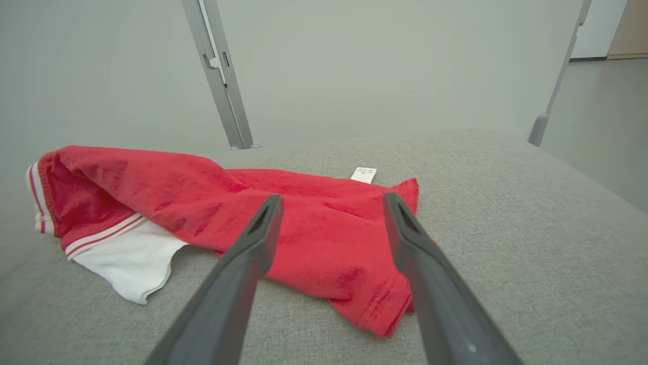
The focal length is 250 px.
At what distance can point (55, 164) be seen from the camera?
0.25 meters

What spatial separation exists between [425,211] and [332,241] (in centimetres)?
11.5

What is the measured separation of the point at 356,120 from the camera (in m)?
0.77

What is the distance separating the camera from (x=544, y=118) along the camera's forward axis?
2.570 ft

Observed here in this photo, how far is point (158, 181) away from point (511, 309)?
0.33 meters

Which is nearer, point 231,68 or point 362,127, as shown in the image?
point 231,68

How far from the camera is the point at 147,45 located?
62.3 centimetres

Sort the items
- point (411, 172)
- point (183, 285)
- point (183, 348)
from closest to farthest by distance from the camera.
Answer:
point (183, 348)
point (183, 285)
point (411, 172)

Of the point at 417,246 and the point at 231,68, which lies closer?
the point at 417,246

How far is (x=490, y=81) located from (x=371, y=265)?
0.79m

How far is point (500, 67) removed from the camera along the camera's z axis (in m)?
0.70

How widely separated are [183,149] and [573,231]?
2.911 ft

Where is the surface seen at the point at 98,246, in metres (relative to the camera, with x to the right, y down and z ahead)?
(-0.239, 0.068, 0.258)

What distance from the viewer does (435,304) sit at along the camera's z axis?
0.208 ft

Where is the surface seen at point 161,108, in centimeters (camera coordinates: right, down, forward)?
(-46.6, -21.3, 71.0)

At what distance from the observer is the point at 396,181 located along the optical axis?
1.028 ft

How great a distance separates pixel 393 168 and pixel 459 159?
99 millimetres

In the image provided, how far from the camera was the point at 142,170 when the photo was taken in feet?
0.82

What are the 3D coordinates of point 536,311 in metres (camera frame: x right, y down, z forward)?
(0.155, 0.094, 0.177)

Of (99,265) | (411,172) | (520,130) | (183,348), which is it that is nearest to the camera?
(183,348)

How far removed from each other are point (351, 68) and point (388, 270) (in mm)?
631

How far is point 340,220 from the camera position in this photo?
231 millimetres

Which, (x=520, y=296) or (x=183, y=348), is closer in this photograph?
(x=183, y=348)
